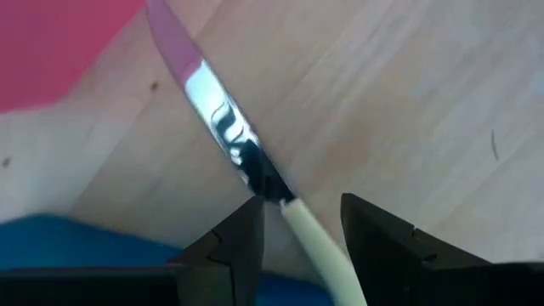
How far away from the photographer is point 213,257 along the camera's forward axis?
0.061 m

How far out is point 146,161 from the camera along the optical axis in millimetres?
127

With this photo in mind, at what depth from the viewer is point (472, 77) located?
114 millimetres

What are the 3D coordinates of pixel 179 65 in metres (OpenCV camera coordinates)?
(-0.041, -0.039, 0.118)

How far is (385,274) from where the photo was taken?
72 millimetres

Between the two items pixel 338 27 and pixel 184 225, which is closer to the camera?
pixel 338 27

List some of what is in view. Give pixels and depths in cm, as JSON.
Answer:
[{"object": "cream-handled knife", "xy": [310, 242], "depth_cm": 12.7}, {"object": "shiny blade", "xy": [212, 110], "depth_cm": 12.2}]

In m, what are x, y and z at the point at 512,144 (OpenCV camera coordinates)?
(0.104, -0.005, 0.119)

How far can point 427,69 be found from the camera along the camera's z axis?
114mm

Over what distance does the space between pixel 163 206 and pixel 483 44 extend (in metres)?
0.156

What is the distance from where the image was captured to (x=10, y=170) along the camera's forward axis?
0.427 feet

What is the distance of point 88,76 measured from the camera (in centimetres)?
12.1

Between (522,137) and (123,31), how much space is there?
6.99 inches

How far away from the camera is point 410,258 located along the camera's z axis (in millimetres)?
61

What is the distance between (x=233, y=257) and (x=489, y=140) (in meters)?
0.122

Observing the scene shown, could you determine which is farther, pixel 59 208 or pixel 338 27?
pixel 59 208

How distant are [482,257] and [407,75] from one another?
95 millimetres
